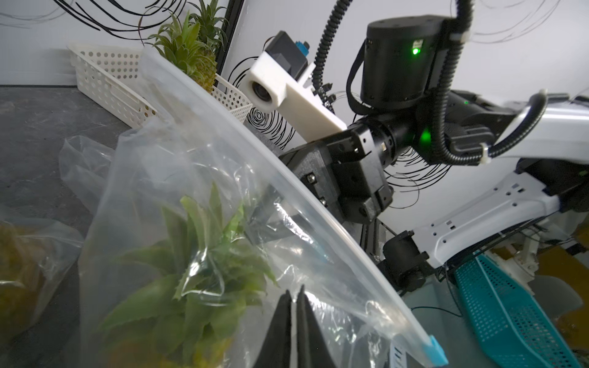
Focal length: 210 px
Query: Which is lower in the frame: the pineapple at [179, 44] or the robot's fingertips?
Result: The robot's fingertips
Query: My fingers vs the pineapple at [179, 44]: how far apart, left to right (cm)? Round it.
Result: Left: 20 centimetres
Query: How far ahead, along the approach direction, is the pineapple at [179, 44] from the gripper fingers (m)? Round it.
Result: 0.36 metres
